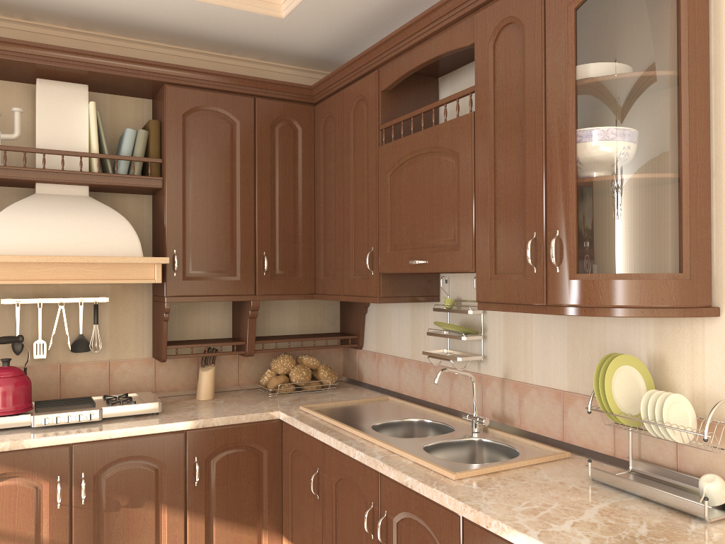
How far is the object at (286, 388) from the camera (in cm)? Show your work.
Endpoints: (276, 389), (295, 387)
Real size: about 9.0 cm
Apparent size = sqrt((295 - 276)^2 + (389 - 387)^2) = 19 px
Focal length: about 630 px
Distance from the camera = focal length * real size / apparent size = 630 * 9.0 / 19 = 298.4 cm
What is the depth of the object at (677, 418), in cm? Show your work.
Endpoints: (679, 394), (679, 443)
Real size: about 12.3 cm
Apparent size = 443 - 394 = 49 px
Distance from the camera = focal length * real size / apparent size = 630 * 12.3 / 49 = 158.1 cm
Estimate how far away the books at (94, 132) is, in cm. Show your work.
Endpoints: (93, 101), (94, 172)
Real size: about 30.9 cm
Apparent size = sqrt((94 - 93)^2 + (172 - 101)^2) = 71 px
Distance from the camera = focal length * real size / apparent size = 630 * 30.9 / 71 = 274.2 cm
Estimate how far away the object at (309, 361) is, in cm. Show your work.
Endpoints: (297, 356), (319, 366)
Real size: about 12.0 cm
Apparent size = sqrt((319 - 297)^2 + (366 - 356)^2) = 24 px
Distance from the camera = focal length * real size / apparent size = 630 * 12.0 / 24 = 315.0 cm
